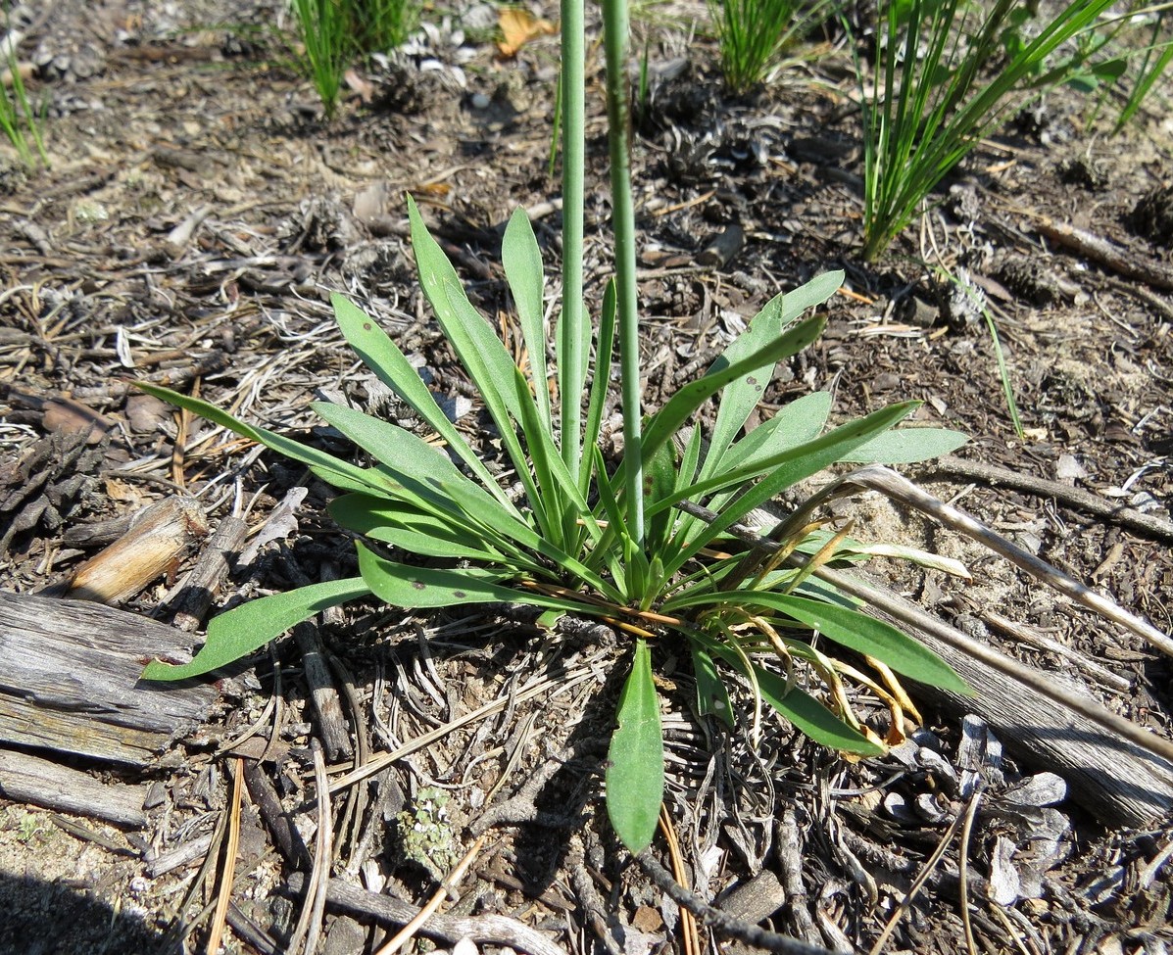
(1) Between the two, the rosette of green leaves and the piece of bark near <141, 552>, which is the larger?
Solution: the rosette of green leaves
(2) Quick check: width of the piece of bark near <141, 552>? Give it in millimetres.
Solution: about 14 millimetres
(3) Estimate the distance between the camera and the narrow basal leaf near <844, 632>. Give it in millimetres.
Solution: about 218 millimetres
